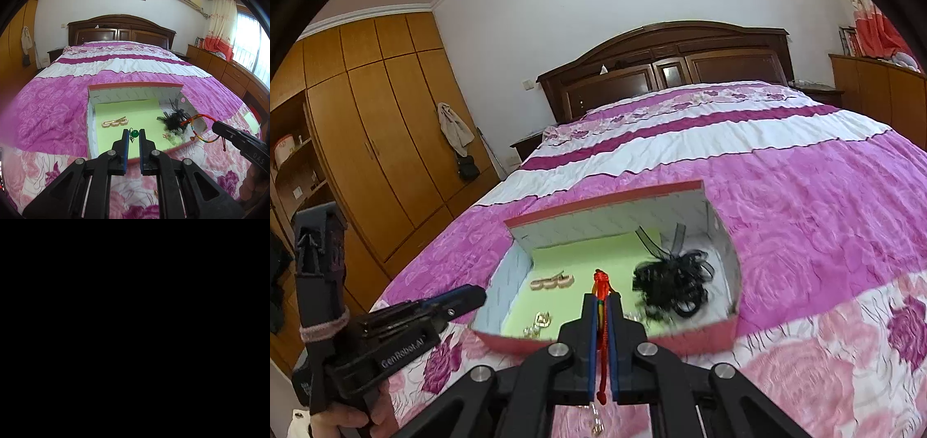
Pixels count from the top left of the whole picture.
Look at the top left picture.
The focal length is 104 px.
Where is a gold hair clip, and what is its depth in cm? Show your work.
Pixel: (114, 122)
Edges: (101, 126), (128, 120)
Span in the image = sqrt((128 - 101)^2 + (126 - 120)^2) = 28 px
Real span ≈ 6.6 cm
Depth = focal length * real span / span in the image = 104 * 6.6 / 28 = 24.5 cm
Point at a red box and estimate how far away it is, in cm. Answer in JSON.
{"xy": [135, 85], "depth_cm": 25.2}
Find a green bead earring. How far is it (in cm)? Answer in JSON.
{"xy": [135, 134], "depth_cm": 12.5}
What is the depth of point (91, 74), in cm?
45.7
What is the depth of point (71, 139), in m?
0.197
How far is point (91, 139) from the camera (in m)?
0.194
